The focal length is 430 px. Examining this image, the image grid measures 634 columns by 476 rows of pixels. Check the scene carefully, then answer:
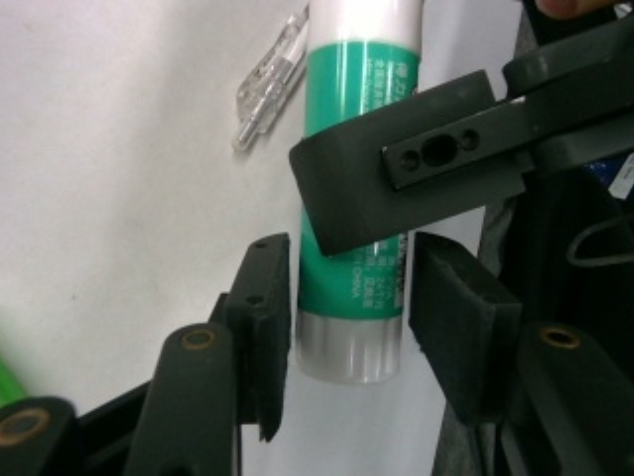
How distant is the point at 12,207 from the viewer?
0.447 ft

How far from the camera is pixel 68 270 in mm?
139

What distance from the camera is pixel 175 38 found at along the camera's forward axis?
0.158 meters

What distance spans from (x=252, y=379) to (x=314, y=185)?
0.124ft

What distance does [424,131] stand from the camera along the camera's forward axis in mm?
79

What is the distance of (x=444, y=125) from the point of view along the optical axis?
0.074 metres

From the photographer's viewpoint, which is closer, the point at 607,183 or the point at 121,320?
the point at 121,320

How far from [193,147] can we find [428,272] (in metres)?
0.106

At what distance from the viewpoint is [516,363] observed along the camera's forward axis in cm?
6.3

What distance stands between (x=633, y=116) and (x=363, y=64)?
0.149 feet

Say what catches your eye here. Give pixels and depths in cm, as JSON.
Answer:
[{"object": "stick", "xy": [353, 108], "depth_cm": 8.4}]

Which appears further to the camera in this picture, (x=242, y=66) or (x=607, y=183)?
(x=607, y=183)

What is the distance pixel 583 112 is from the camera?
0.063 m

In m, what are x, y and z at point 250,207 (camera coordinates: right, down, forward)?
(-0.024, -0.011, 0.158)

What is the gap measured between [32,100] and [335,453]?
0.528ft

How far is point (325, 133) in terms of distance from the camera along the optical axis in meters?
0.081

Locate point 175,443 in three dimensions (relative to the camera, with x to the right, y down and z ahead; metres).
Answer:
(-0.016, 0.023, 0.048)

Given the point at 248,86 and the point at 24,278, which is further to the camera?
the point at 248,86
